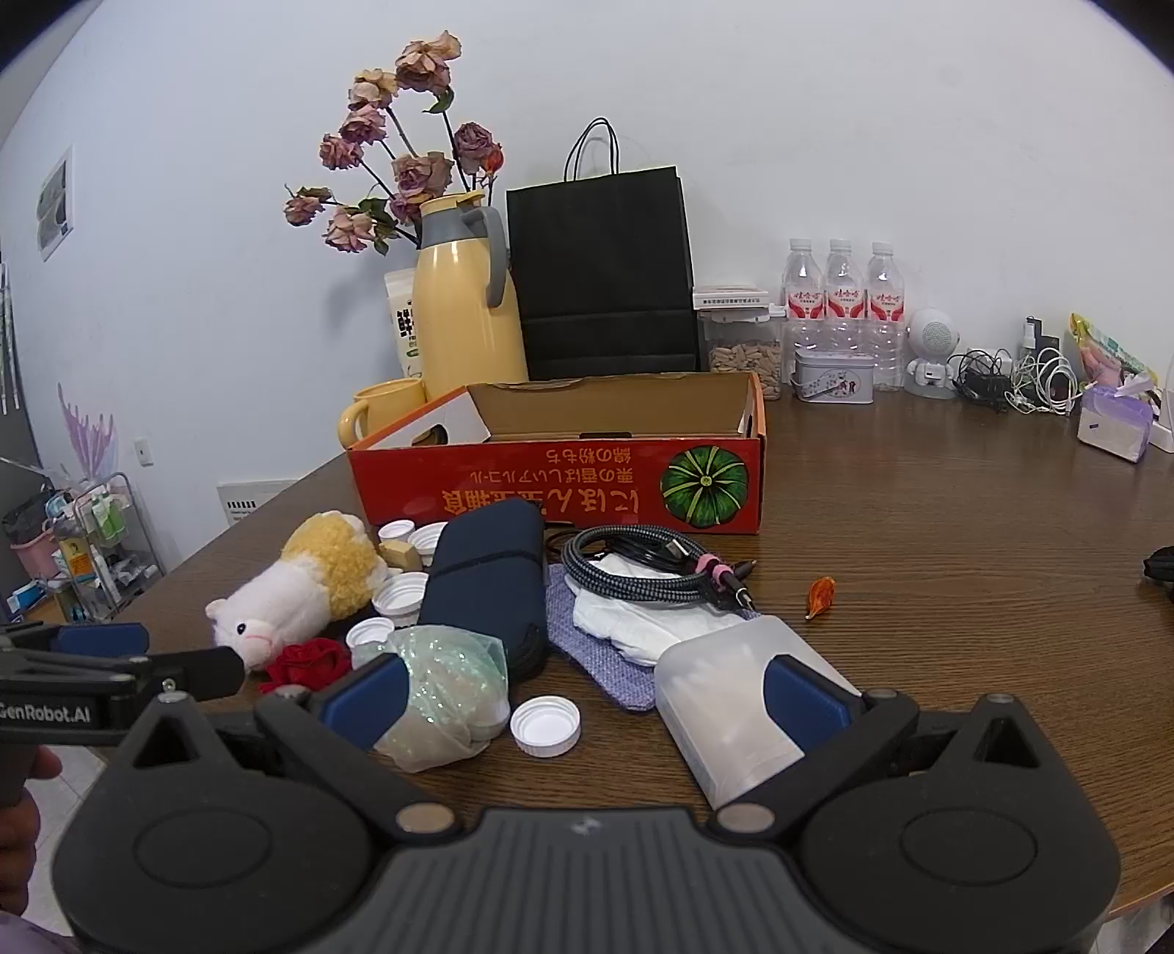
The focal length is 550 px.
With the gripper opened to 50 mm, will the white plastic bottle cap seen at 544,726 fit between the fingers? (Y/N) Y.
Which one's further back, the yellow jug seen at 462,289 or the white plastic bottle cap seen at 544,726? The yellow jug.
